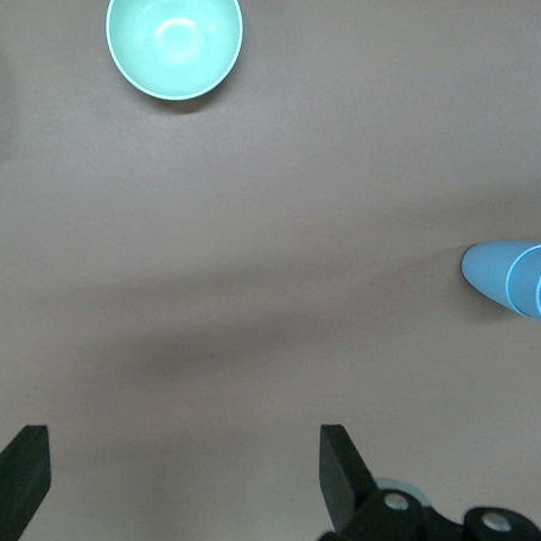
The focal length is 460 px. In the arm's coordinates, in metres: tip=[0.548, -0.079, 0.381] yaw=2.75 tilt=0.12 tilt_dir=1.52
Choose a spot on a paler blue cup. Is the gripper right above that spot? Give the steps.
Paler blue cup: pixel (539, 280)
Going straight down, the gripper lands at: (192, 249)
Gap right in the picture ≈ 0.321 m
Gap up in the picture ≈ -0.015 m
Picture right, in the arm's axes = (cos(yaw), sin(yaw)) = (cos(2.75), sin(2.75)) = (-0.924, 0.382)
Picture up, in the arm's axes = (-sin(yaw), cos(yaw)) = (-0.382, -0.924)
Move = gap right * picture right + gap up * picture up = 0.321 * (-0.924, 0.382) + (-0.015) * (-0.382, -0.924) = (-0.291, 0.136) m
New position = tip + move = (0.548, -0.079) + (-0.291, 0.136) = (0.257, 0.057) m
Distance to move = sqrt((-0.291)^2 + 0.136^2) = 0.321 m
Lined up (within 0.02 m)? 0.321 >= 0.02, so no
